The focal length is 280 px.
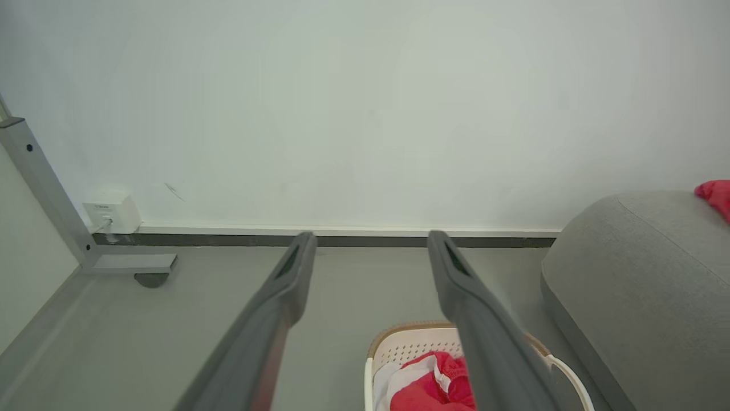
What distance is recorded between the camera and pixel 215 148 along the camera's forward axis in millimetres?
620

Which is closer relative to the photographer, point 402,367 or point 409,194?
point 402,367

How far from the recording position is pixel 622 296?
1.461 ft

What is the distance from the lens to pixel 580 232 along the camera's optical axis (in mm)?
545

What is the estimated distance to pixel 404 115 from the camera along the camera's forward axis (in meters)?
0.61

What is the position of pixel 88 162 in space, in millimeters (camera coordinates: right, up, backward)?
(-634, 125, -608)

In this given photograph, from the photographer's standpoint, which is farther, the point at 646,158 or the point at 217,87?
the point at 646,158

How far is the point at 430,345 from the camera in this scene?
48.4 centimetres

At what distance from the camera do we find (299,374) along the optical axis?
520 mm

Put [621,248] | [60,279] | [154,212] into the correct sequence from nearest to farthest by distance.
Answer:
1. [621,248]
2. [60,279]
3. [154,212]

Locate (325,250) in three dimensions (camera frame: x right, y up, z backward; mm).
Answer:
(-115, -95, -794)

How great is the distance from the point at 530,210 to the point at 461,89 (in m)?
0.43

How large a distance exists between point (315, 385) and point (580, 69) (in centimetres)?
84.4

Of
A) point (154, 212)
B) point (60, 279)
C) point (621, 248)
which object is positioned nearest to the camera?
point (621, 248)

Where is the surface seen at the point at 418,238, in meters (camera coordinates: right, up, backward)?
(0.157, -0.062, -0.819)

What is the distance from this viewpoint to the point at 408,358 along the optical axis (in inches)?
19.42

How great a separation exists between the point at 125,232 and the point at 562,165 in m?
1.13

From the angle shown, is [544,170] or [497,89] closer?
[497,89]

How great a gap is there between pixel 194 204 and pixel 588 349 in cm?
92.2

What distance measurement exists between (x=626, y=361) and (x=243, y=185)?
0.83 m

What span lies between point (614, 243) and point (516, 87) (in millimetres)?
369

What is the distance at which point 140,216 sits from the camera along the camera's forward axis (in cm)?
69.8

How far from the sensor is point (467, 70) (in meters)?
0.57
